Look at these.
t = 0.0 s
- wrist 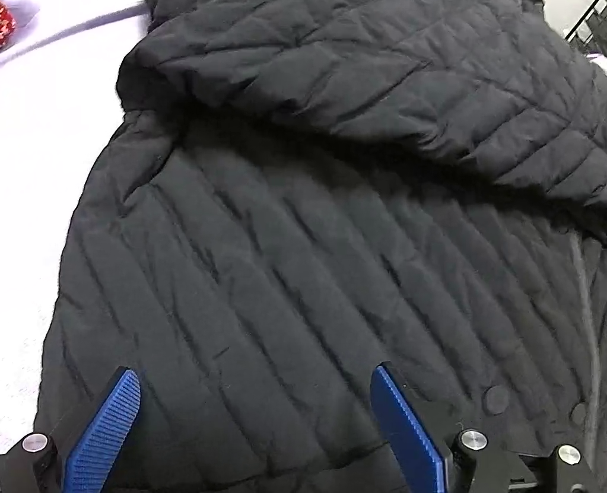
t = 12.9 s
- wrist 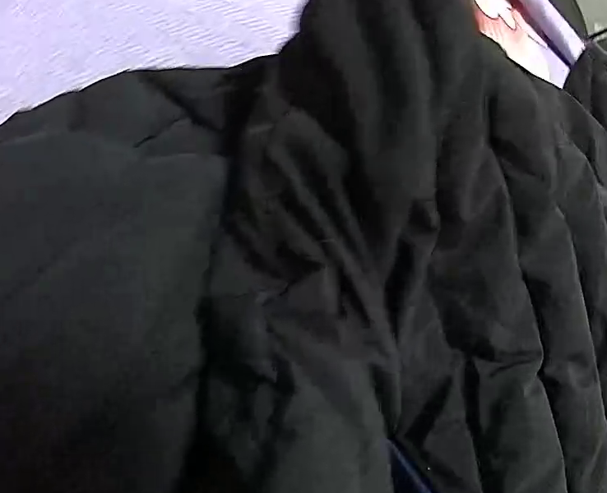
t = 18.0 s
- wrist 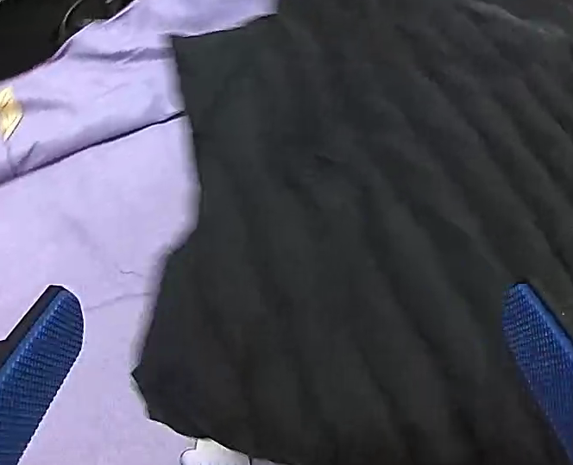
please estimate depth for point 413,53 8.9 inches
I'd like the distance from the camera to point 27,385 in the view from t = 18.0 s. 3.7 inches
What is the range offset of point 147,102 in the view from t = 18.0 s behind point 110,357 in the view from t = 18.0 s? 2.4 inches
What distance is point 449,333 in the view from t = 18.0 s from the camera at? 7.1 inches
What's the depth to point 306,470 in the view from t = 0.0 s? 5.0 inches
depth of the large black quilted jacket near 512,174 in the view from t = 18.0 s 8.1 inches
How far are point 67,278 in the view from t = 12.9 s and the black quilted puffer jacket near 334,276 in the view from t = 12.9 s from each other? 2.0 inches
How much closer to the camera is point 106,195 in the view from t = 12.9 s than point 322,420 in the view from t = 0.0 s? 1.7 inches
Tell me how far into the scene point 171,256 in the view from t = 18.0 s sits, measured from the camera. 7.1 inches
